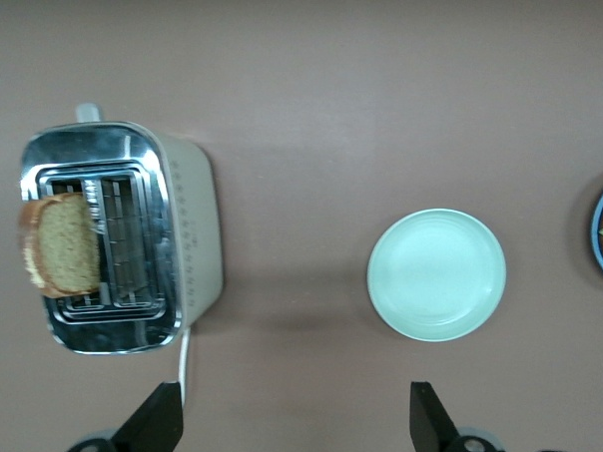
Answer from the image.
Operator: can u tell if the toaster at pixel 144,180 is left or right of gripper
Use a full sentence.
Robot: Relative to the gripper, the toaster at pixel 144,180 is on the left.
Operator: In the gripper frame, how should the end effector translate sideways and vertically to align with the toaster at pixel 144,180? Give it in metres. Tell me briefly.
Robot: Go 0.172 metres left and 0.107 metres up.
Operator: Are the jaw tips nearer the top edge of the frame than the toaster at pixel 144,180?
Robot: No.
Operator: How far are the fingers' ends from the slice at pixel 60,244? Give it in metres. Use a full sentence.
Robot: The gap from the gripper tips to the slice at pixel 60,244 is around 0.340 metres.
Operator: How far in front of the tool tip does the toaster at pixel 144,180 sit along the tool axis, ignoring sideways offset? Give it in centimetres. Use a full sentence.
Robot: Counting only the direction the gripper points, the toaster at pixel 144,180 is ahead of the jaw tips by 23.9 centimetres.
